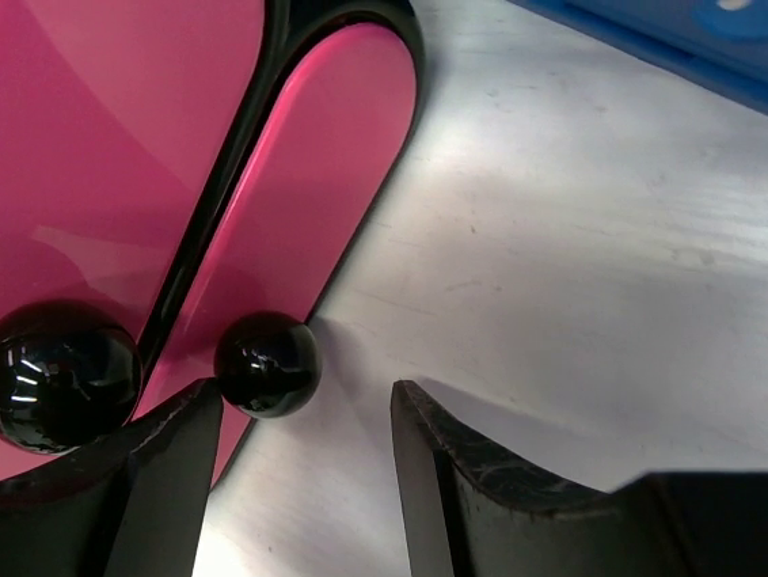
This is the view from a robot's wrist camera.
Query: State the lateral offset of the blue case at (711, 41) with respect to the gripper tips.
Result: The arm's lateral step to align the jaws with the blue case is 7.8 cm to the right.
Query: How far in the gripper's pointing direction does the blue case lie beyond the fingertips?
Result: The approach-axis offset between the TCP and the blue case is 2.4 cm.
